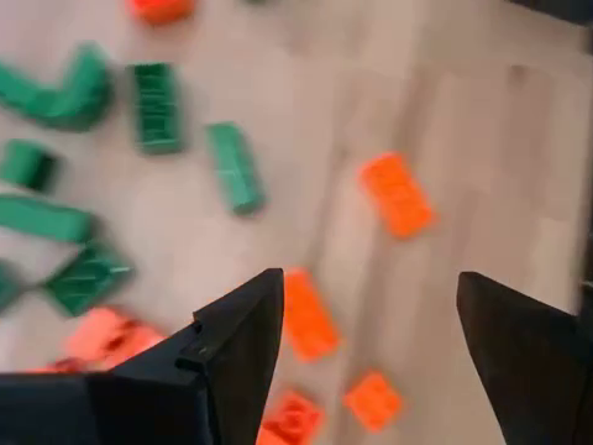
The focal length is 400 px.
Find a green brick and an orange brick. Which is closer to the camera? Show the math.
Green brick: at (17, 211), depth ≈ 26.3 cm
Orange brick: at (391, 186), depth ≈ 32.0 cm
Depths: 26.3 < 32.0
Closer to the camera: green brick
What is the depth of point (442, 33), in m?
0.375
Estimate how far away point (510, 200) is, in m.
0.356
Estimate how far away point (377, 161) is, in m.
0.323
